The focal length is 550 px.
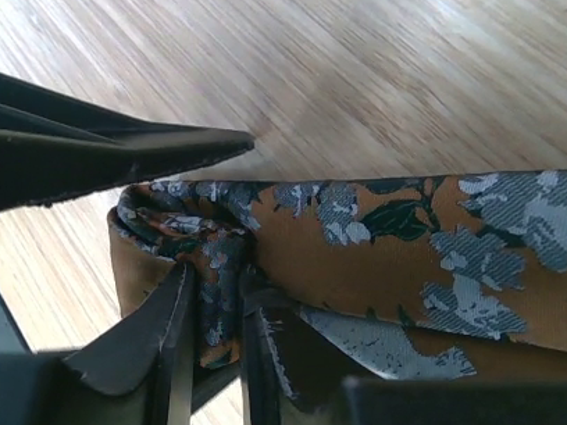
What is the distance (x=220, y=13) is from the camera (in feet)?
0.474

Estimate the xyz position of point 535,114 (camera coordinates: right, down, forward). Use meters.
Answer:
(0.044, -0.017, 0.099)

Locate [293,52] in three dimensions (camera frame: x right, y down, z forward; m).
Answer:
(0.002, -0.038, 0.131)

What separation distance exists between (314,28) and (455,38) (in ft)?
0.110

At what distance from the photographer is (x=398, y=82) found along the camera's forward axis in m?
0.115

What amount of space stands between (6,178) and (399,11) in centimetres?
8.2

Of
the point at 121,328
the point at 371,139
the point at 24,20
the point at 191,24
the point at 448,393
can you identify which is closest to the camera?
the point at 448,393

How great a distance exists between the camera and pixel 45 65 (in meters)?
0.221

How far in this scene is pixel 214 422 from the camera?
0.639 ft

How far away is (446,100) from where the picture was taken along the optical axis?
0.109 meters

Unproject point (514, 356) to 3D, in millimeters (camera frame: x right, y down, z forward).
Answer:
(43, 27, 106)

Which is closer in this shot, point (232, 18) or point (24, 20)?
point (232, 18)

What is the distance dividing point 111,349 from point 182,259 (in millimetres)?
57

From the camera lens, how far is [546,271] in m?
0.097

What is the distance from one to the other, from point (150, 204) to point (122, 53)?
2.18 inches

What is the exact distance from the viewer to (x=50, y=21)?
8.19 inches

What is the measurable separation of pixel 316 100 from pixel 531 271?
60mm

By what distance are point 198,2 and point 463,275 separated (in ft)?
0.330

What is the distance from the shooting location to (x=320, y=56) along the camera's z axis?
0.414ft

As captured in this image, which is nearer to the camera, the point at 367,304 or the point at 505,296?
the point at 505,296

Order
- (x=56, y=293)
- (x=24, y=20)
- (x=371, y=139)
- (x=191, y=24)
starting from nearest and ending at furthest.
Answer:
(x=371, y=139) → (x=191, y=24) → (x=24, y=20) → (x=56, y=293)

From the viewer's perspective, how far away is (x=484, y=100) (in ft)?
0.342

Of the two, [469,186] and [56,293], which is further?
[56,293]
